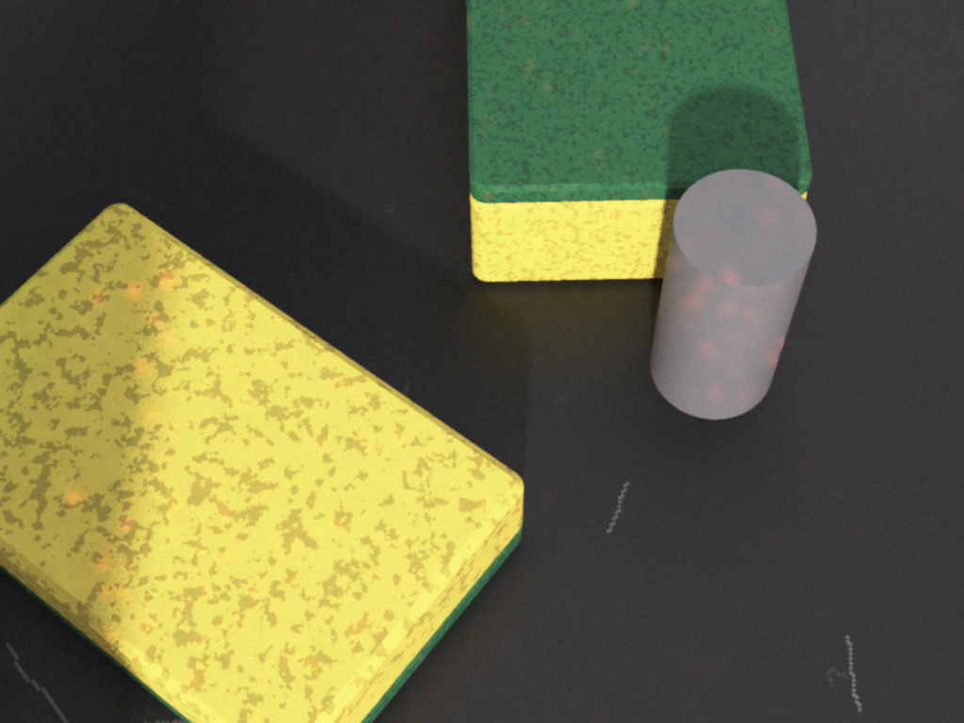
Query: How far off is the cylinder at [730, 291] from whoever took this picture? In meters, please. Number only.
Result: 0.284
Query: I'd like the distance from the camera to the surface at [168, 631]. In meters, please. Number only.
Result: 0.278
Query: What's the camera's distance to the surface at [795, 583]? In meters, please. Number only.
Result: 0.309
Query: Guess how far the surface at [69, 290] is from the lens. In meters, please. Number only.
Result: 0.316
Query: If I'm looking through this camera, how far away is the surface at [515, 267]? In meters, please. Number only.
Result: 0.339
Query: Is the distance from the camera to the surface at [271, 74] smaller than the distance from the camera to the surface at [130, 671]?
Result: No
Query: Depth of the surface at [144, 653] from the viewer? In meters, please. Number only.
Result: 0.276
